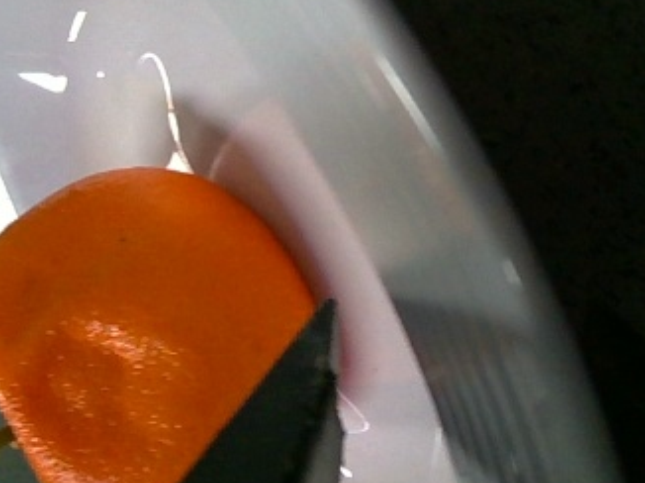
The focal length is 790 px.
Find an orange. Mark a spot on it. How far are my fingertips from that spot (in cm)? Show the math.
Where the fingertips would meet: pixel (440, 319), depth ≈ 10.0 cm
Orange: pixel (137, 301), depth ≈ 13.2 cm
Ahead = object depth - fingertip depth = 13.2 - 10.0 = 3.2 cm
Right of the fingertips ≈ -4.8 cm
Down from the fingertips ≈ 0.4 cm
Total distance = √(ahead² + right² + down²) = √(3.2² + (-4.8)² + 0.4²) = 5.8 cm
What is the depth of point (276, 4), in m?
0.083
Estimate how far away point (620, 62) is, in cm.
9.5
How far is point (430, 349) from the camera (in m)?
0.089
